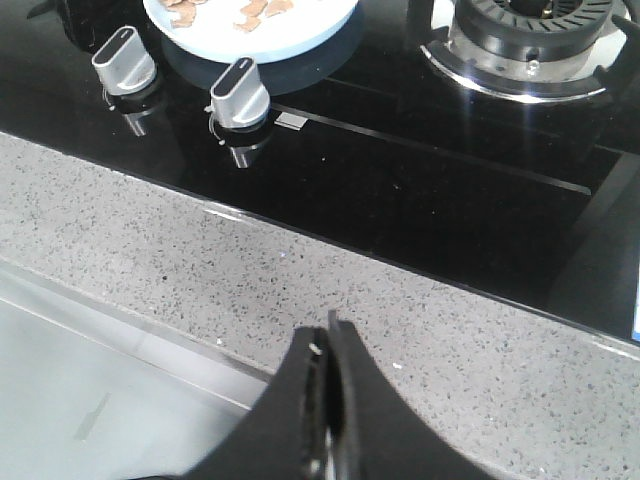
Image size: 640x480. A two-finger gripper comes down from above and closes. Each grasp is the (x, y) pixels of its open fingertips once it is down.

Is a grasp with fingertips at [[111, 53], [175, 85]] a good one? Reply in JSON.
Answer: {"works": true}

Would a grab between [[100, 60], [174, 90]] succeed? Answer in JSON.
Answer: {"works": true}

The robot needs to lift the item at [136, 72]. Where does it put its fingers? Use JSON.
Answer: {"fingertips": [[128, 110], [145, 45]]}

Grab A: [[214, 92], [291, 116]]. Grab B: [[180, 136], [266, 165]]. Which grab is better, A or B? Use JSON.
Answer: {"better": "A", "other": "slips"}

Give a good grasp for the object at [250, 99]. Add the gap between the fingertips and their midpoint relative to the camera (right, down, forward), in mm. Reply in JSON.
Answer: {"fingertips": [[208, 146], [269, 71]], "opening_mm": 79, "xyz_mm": [-55, -87, 354]}

